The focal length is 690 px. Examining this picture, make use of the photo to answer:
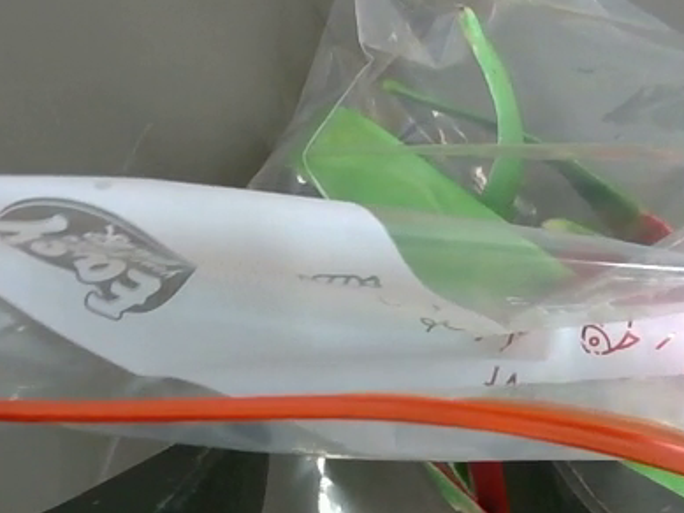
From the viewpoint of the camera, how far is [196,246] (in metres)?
0.09

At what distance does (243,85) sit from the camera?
192 millimetres

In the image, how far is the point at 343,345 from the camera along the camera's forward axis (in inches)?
3.79

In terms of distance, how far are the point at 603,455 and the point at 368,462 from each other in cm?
10.3

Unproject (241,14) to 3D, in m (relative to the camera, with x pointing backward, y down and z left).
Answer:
(-0.195, -0.065, 0.027)

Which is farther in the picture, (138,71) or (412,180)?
(138,71)

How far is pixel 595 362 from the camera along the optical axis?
4.19 inches

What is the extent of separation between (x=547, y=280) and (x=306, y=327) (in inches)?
1.53

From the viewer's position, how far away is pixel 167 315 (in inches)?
3.71

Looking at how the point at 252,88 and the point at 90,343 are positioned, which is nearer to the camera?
the point at 90,343

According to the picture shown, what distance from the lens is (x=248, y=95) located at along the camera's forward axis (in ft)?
0.63

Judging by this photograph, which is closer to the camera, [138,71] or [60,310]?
[60,310]

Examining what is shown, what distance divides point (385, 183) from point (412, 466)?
8.9cm

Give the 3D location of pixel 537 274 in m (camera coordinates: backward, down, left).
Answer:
(-0.105, 0.003, -0.030)

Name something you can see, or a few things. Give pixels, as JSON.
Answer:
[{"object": "red-orange zip strip", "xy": [247, 408]}]

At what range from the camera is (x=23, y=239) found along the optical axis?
0.09 meters

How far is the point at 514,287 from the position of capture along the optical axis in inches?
4.07

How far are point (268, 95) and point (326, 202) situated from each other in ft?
0.35
